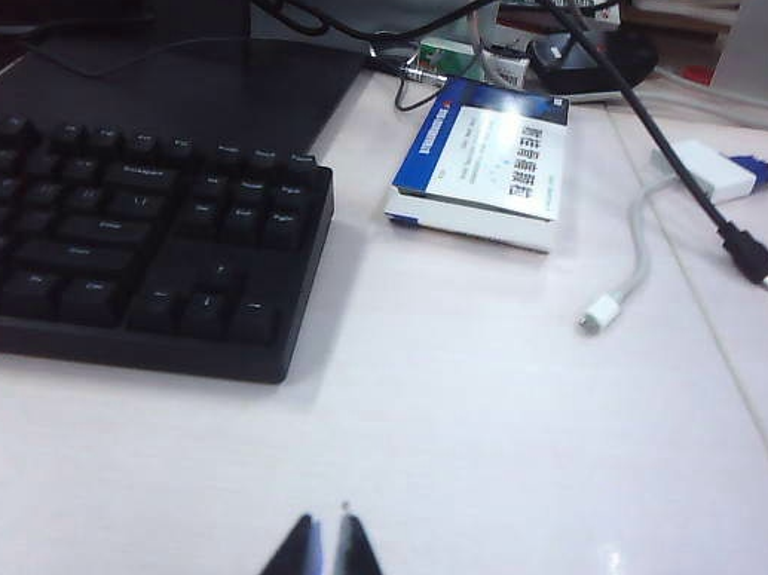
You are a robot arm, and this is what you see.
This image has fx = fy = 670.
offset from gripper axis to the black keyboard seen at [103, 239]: 5 inches left; 2 inches down
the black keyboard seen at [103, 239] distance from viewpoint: 12 inches
